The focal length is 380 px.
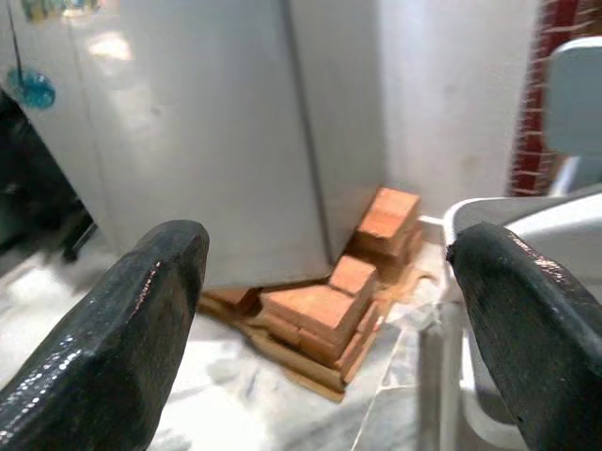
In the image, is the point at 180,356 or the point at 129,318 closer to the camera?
the point at 129,318

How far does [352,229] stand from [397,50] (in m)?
0.420

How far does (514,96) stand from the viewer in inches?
30.85

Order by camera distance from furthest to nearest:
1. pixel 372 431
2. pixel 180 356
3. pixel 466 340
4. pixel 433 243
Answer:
pixel 433 243 → pixel 372 431 → pixel 466 340 → pixel 180 356

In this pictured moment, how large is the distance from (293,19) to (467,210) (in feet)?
1.246

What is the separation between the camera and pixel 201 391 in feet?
2.920

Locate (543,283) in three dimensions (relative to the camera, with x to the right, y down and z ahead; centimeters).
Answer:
(4.4, 1.1, 6.9)

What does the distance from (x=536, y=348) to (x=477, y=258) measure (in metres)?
0.024

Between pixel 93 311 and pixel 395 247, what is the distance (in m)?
0.917

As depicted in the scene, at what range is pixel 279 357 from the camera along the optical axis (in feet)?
2.906

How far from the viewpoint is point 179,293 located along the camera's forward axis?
8.0 centimetres

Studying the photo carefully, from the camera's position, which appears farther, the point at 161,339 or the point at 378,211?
the point at 378,211

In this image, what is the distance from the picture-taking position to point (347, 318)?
31.07 inches

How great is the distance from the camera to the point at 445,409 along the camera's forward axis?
1.424 ft

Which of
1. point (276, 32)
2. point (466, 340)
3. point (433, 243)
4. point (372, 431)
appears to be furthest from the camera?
point (433, 243)

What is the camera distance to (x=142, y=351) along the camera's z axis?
0.215 ft

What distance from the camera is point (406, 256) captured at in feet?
3.358

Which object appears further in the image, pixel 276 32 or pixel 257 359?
pixel 257 359

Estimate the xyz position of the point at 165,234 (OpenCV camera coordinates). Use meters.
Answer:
(-0.030, 0.003, 0.084)

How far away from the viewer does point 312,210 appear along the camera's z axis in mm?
734

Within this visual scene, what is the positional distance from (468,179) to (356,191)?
290 millimetres

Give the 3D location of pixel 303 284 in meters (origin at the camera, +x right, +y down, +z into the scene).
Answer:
(0.005, 0.139, 0.848)

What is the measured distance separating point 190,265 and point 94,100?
0.634m
